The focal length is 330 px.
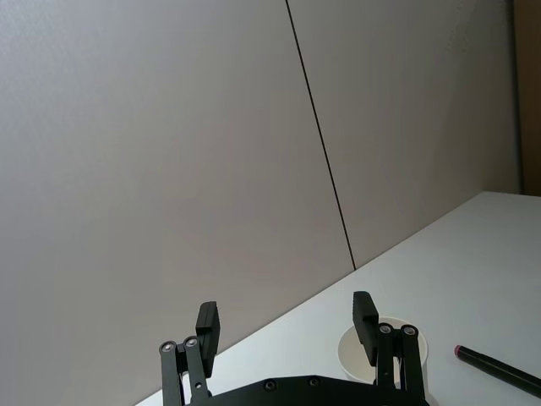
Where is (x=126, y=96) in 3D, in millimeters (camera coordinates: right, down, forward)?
(-195, -135, 443)

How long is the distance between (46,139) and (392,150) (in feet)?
1.888

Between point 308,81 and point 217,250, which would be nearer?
point 217,250

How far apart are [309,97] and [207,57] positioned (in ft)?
0.593

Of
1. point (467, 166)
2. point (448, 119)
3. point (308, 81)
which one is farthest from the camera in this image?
point (467, 166)

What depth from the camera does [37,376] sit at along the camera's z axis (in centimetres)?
43.3

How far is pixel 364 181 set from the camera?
637 millimetres

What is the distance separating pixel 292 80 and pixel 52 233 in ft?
1.358

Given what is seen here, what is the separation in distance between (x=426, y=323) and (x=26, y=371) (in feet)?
1.794

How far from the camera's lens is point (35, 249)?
1.364ft

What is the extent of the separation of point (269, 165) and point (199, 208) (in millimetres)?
132

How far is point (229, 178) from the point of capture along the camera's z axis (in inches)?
20.44

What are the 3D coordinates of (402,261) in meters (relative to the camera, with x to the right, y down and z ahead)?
(0.250, 0.121, 0.634)

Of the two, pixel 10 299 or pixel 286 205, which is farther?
pixel 286 205

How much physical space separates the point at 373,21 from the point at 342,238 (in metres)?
0.400

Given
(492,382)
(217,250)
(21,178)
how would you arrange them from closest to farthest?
(492,382) → (21,178) → (217,250)

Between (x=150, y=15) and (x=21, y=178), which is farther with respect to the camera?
(x=150, y=15)

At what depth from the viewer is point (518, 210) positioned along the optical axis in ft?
2.239

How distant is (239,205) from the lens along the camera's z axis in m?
0.532

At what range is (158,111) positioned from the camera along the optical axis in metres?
0.462

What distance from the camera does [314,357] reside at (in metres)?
0.480

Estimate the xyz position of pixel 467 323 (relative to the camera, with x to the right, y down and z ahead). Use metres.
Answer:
(0.272, 0.174, 0.459)

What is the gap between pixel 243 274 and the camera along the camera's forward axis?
0.549 m
